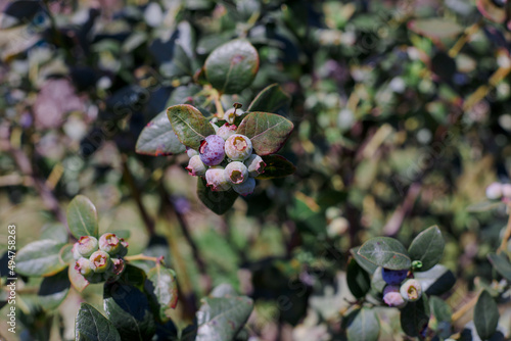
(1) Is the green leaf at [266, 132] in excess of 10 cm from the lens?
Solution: yes
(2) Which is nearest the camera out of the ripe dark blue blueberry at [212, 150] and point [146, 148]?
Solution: ripe dark blue blueberry at [212, 150]
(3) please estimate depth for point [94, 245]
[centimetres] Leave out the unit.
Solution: 31
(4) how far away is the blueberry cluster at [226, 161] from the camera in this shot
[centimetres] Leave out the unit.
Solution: 29
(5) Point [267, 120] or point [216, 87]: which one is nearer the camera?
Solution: point [267, 120]
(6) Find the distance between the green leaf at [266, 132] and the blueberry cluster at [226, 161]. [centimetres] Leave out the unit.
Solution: 2
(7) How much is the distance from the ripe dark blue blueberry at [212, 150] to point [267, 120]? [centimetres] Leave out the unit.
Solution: 3
